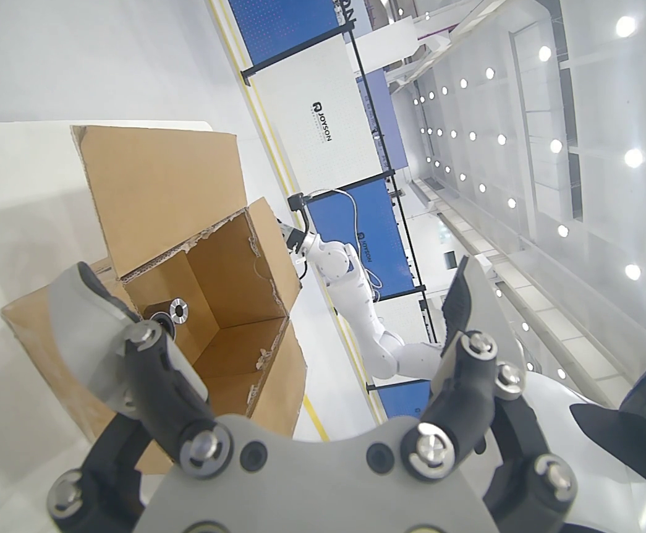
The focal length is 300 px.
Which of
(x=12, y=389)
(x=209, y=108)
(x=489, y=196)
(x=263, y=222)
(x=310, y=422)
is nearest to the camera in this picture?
(x=12, y=389)

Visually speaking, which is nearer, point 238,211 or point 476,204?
point 238,211

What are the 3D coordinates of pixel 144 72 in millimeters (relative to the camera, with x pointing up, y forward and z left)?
(1062, 1495, 976)

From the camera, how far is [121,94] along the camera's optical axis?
4.309 feet

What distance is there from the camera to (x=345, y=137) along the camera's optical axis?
112.80 inches

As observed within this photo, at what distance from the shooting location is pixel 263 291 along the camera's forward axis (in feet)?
1.869

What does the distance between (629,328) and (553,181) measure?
8.764ft

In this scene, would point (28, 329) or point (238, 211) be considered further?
point (238, 211)

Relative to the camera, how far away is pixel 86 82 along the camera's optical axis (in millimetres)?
1134

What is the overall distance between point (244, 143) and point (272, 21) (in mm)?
1226

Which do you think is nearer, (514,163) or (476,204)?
(514,163)

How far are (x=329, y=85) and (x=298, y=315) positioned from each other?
218.5cm

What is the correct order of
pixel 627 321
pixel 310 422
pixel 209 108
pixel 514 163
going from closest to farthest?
pixel 209 108 → pixel 310 422 → pixel 627 321 → pixel 514 163

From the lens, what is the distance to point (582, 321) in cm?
522.1

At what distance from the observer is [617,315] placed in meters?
4.509

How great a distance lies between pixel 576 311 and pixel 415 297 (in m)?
3.964

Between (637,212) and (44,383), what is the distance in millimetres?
6011

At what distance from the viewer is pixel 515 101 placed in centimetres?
530.6

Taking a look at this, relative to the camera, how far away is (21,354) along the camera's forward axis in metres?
0.283

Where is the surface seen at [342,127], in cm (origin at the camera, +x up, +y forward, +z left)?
(136.5, 283.1, -18.9)

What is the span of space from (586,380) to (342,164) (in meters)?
5.123

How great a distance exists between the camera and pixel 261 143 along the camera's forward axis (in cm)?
294.5

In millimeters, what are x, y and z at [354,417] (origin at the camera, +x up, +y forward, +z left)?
(-1736, 3496, -364)
